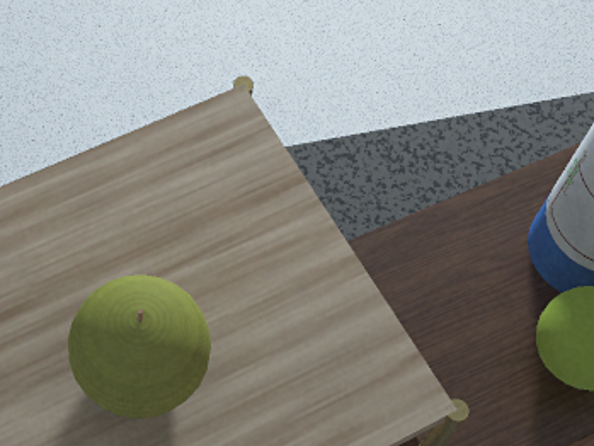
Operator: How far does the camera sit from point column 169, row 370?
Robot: 579 millimetres
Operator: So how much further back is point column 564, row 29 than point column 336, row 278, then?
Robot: 1408 millimetres
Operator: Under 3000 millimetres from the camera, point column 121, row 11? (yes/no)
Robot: yes
